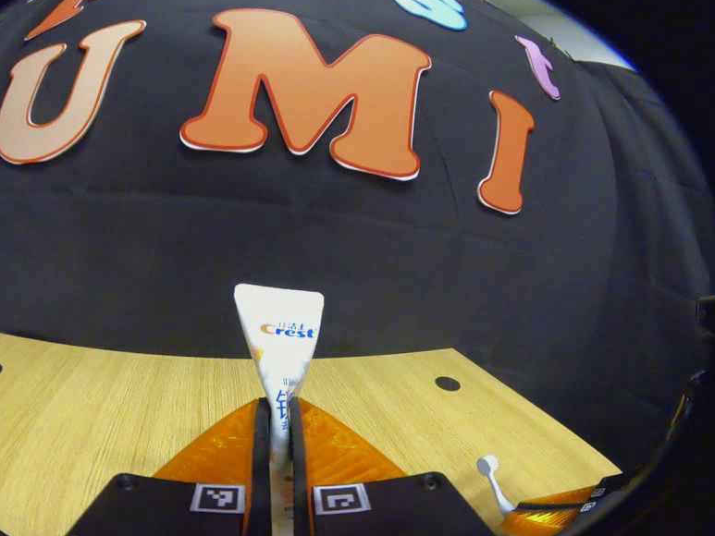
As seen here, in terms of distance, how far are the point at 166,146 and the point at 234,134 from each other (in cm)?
9.0

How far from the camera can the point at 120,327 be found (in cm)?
33.1

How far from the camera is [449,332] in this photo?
22.69 inches

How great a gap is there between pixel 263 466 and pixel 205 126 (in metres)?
0.379

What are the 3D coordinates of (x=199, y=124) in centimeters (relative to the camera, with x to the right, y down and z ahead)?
(-17.8, -20.7, 28.5)

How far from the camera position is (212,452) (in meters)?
0.076

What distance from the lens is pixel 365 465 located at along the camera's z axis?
0.081 m

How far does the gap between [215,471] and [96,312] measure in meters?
0.424

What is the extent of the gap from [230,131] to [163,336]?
34.8cm

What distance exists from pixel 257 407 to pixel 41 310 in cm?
47.6

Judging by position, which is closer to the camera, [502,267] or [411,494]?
[411,494]

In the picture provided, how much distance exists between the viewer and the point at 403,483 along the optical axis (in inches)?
2.58

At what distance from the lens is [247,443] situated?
8.7 cm

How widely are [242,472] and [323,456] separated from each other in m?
0.030

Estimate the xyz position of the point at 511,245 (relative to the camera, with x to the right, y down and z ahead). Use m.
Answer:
(0.326, -0.056, 0.560)

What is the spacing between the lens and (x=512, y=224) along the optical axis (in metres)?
0.552

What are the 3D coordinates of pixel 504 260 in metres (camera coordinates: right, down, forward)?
(0.312, -0.023, 0.567)

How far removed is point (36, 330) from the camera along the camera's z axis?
259mm

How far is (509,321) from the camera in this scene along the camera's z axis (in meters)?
0.591
